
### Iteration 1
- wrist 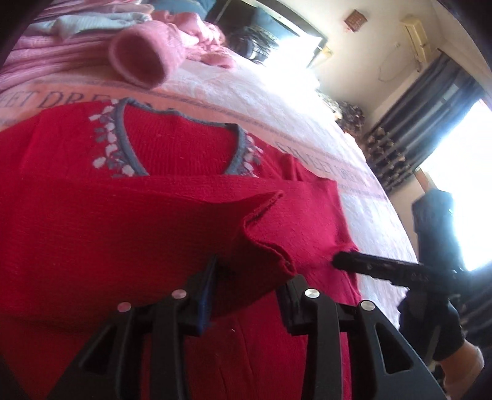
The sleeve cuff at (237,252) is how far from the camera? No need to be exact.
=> The distance from the camera to the sleeve cuff at (237,252) comes out to 10 cm.

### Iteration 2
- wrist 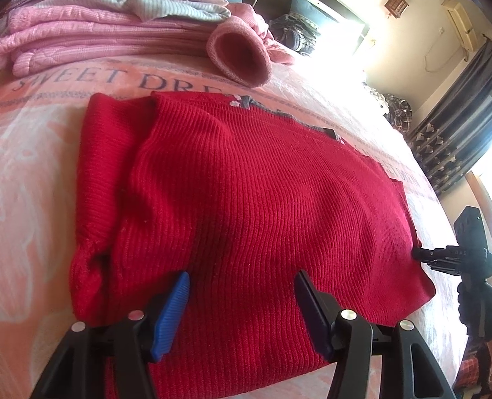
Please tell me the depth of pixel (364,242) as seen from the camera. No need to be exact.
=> From the viewpoint of this photo, pixel (364,242) is 18 cm away.
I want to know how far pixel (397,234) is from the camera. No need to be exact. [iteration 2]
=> Along the camera's viewing axis, pixel (397,234) is 23 cm out.
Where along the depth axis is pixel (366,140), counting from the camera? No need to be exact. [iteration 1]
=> The distance from the camera to pixel (366,140) comes out to 222 cm.
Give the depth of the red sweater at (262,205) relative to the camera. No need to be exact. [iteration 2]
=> Along the camera's viewing axis, the red sweater at (262,205) is 14 cm out.
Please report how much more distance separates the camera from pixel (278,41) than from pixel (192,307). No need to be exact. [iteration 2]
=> Pixel (278,41) is more remote from the camera than pixel (192,307) by 83 cm.
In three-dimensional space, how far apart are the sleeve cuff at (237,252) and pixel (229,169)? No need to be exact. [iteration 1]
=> A straight line from the sleeve cuff at (237,252) to pixel (229,169) would be 12 cm long.
